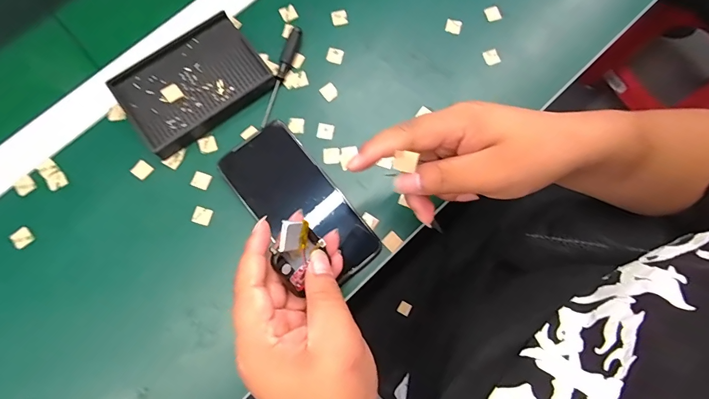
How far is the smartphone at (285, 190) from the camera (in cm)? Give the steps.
Edges: (245, 141), (356, 273)
Real size across the line of sight ≈ 16.2 cm
Apparent size = sqrt((356 - 245)^2 + (273 - 141)^2) = 172 px
Focal length ≈ 380 px
Depth = focal length * real size / apparent size = 380 * 16.2 / 172 = 35.8 cm
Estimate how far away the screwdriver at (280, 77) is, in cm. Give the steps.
Edges: (298, 27), (261, 128)
Real size across the line of sight ≈ 11.0 cm
Apparent size = sqrt((298 - 261)^2 + (128 - 27)^2) = 108 px
Depth = focal length * real size / apparent size = 380 * 11.0 / 108 = 38.7 cm
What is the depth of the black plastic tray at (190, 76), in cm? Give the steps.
Edges: (132, 123), (250, 45)
Real size across the line of sight ≈ 14.4 cm
Apparent size = sqrt((250 - 132)^2 + (123 - 45)^2) = 141 px
Depth = focal length * real size / apparent size = 380 * 14.4 / 141 = 38.8 cm
